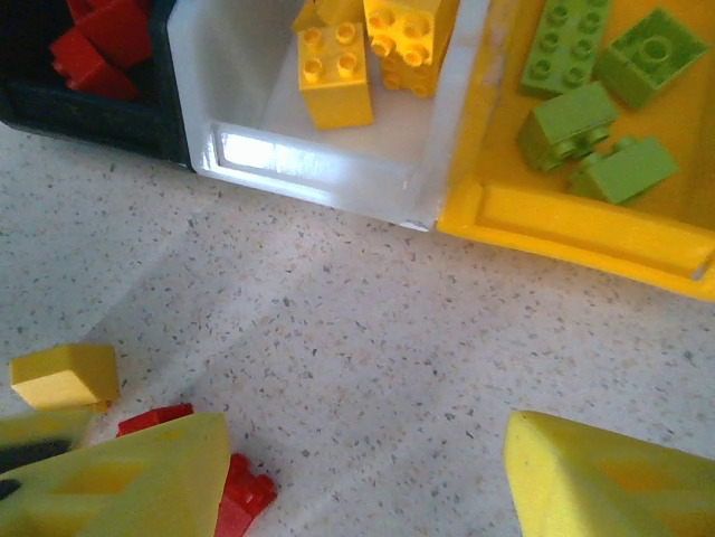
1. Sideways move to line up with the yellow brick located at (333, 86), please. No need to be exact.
Left: 14 mm.
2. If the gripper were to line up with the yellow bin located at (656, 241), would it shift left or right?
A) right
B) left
A
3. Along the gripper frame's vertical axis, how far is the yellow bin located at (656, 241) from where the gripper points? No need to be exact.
Up: 9 mm.
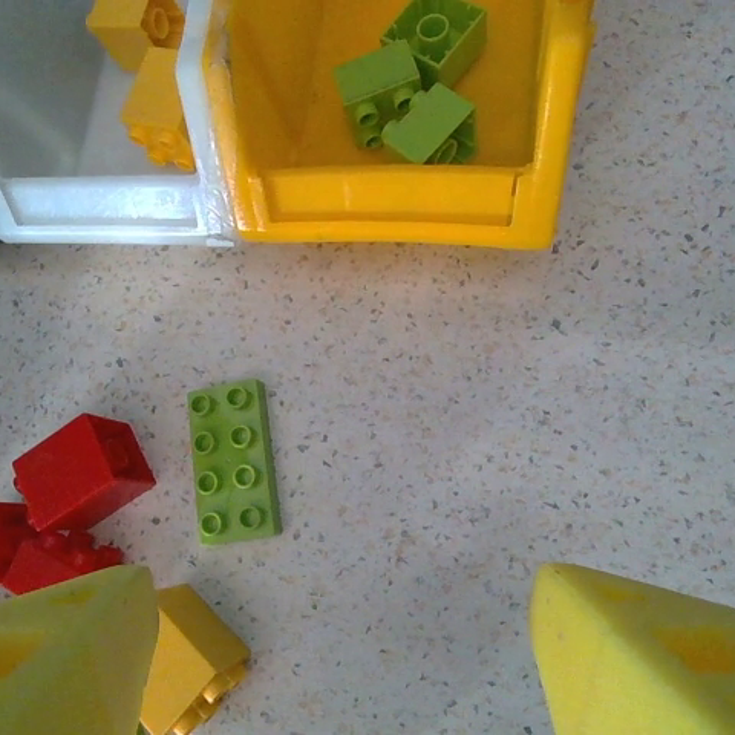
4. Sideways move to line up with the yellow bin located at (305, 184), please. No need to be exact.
Left: 12 mm.
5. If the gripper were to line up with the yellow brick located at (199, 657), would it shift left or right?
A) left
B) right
A
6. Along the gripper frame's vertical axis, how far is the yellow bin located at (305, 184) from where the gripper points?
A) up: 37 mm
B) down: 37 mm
A
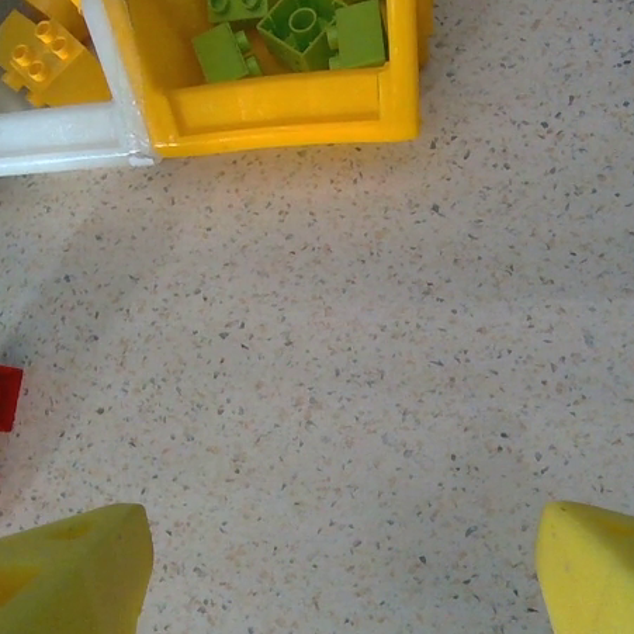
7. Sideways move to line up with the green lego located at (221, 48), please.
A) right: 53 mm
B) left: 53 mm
B
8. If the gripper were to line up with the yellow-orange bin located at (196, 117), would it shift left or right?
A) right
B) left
B
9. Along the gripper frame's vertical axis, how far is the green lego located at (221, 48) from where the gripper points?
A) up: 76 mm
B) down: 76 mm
A
